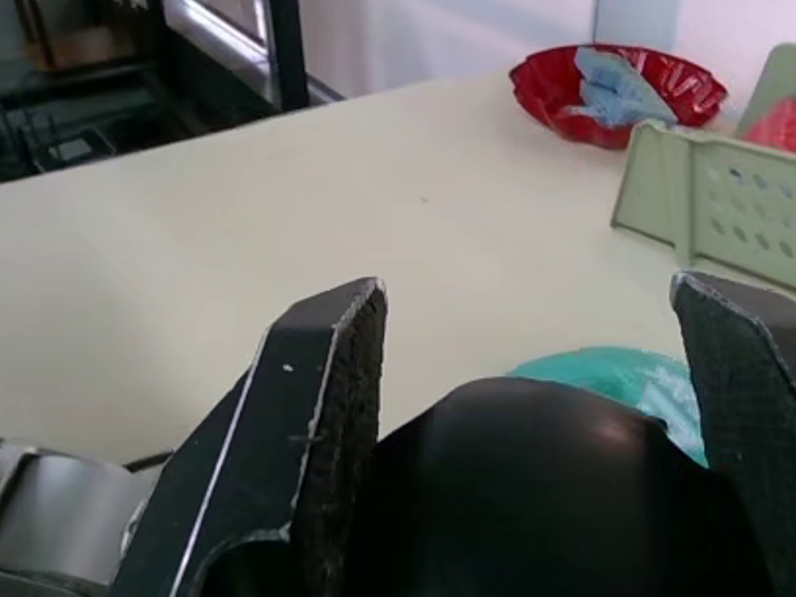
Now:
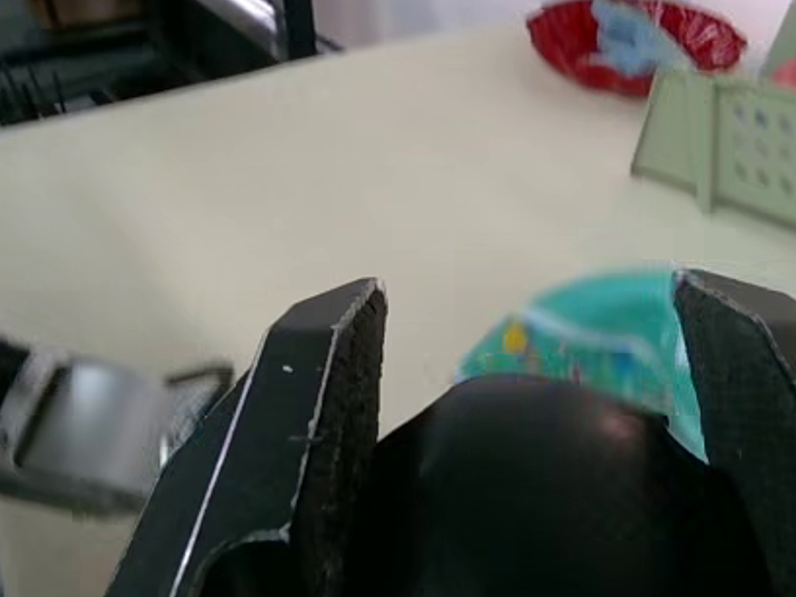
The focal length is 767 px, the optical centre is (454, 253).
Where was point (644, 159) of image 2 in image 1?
[623, 214]
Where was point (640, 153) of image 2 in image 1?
[620, 208]
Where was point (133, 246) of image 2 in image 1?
[116, 306]
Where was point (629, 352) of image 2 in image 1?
hidden
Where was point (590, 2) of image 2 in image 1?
[573, 51]
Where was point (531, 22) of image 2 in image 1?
[515, 72]
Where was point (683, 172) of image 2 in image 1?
[662, 228]
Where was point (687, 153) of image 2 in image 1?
[666, 207]
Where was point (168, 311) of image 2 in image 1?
[149, 373]
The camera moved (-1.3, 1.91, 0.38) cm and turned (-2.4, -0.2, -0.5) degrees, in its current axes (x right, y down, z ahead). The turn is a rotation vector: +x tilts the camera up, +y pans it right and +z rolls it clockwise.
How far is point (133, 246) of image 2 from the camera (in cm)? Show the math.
Match in image 1: (116, 306)
Lens distortion: small
Without the rotation = (116, 306) rotated by (2.4, 0.2, 0.5) degrees = (120, 271)
Parallax in y = 271 - 246 = 25 px
Pixels from centre = 271 - 253 = 18 px
Depth = (focal length × move down - pixels from centre × move ahead) / parallax = (767 × 1.91 - 18 × 0.38) / 25 = (1464.97 - 6.84) / 25 = 1458.13 / 25 = 58.3 cm
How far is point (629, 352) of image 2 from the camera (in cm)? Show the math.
Match in image 1: hidden, so can't triangulate
Depth by eye ≈ 30.5 cm
